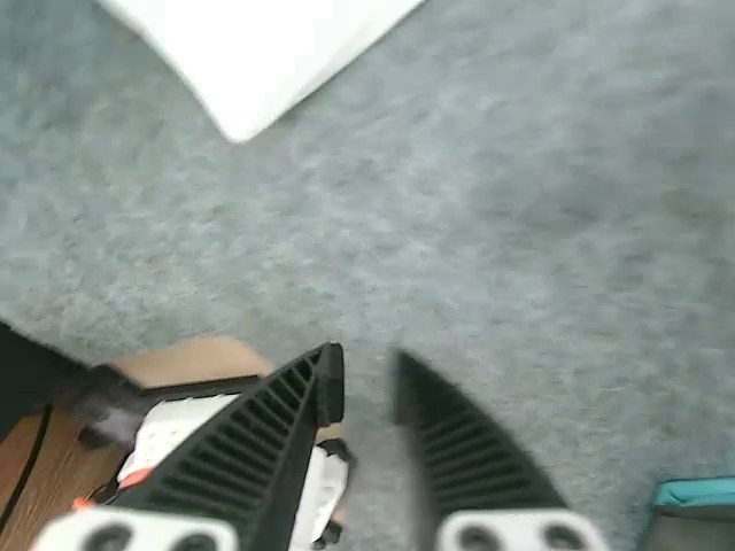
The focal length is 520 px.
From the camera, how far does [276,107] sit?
179 mm

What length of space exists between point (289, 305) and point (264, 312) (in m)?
0.012

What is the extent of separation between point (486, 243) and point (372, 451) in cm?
12.3

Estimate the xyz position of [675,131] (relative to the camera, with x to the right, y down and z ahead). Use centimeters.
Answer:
(10.1, -4.9, 17.6)

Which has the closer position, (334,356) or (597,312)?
(334,356)

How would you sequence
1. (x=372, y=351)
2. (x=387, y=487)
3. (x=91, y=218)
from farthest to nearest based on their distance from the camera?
1. (x=387, y=487)
2. (x=372, y=351)
3. (x=91, y=218)

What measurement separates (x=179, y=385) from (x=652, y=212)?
218 millimetres

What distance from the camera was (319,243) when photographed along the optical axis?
20.3 cm

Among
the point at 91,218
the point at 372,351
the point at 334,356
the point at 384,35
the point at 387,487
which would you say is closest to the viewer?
the point at 334,356

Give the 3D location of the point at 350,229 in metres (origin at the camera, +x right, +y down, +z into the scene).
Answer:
(-0.011, -0.018, 0.200)

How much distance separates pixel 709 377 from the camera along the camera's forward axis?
22.5cm

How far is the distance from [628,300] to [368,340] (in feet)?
0.353

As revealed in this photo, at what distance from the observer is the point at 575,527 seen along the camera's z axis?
0.074m

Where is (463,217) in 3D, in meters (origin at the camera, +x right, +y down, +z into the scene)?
(0.032, -0.022, 0.195)

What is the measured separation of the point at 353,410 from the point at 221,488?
0.163m

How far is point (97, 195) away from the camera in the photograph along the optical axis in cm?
19.6

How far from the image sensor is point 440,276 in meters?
0.207

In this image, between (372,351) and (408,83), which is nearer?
(408,83)

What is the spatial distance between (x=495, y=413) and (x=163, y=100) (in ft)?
0.620

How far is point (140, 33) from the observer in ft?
0.559

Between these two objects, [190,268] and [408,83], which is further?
[190,268]

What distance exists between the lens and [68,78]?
178mm

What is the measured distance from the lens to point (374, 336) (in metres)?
0.223
